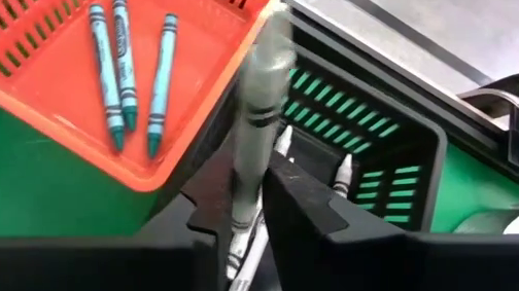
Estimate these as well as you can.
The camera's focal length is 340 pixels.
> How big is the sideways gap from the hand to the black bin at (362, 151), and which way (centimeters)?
Right: 7.3 cm
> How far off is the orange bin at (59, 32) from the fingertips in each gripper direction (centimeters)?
Left: 10.6 cm, then up: 3.1 cm, then forward: 10.2 cm
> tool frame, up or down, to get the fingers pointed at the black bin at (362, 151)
Down
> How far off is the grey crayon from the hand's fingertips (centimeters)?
3.7 cm
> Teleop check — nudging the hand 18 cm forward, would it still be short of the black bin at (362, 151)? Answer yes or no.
No
